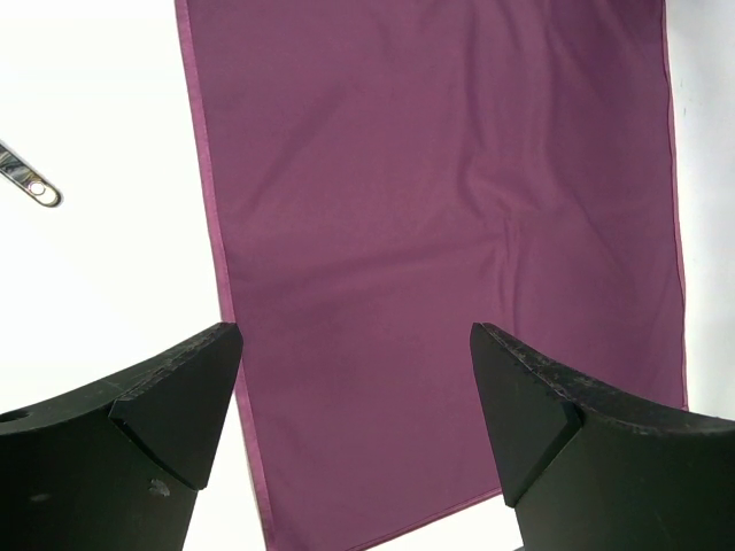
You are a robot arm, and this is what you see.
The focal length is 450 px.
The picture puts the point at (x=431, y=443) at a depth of 377 mm.
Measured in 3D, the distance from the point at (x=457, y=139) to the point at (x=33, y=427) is 358 mm.
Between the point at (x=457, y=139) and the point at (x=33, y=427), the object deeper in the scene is the point at (x=457, y=139).
